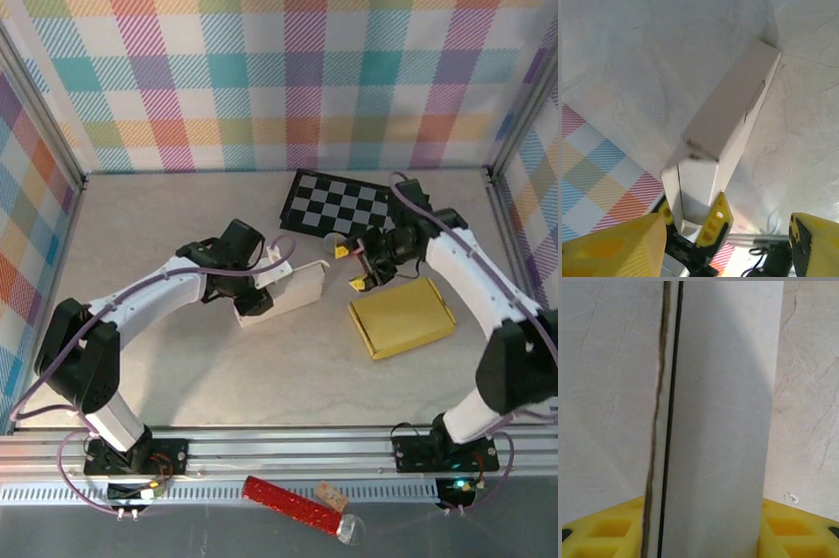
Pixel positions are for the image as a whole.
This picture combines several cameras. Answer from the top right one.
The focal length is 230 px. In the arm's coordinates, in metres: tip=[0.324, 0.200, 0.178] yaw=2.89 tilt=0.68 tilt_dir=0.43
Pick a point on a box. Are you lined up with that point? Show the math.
Box: pixel (729, 109)
Spot straight below the gripper: (833, 46)
Offset right in the image: about -0.043 m
Offset up in the image: about -0.015 m
Image right, in the arm's axes = (cos(yaw), sin(yaw)) = (cos(2.89), sin(2.89)) = (-0.969, 0.249)
Image up, in the arm's axes = (-sin(yaw), cos(yaw)) = (-0.249, -0.969)
Move = offset right * image right + offset up * image up = -0.043 * (-0.969, 0.249) + (-0.015) * (-0.249, -0.969) = (0.045, 0.004) m
New position = tip + move = (0.324, 0.200) + (0.045, 0.004) = (0.369, 0.204) m
Length of the move = sqrt(0.045^2 + 0.004^2) = 0.045 m
Lined up (within 0.02 m)? 0.045 >= 0.02, so no
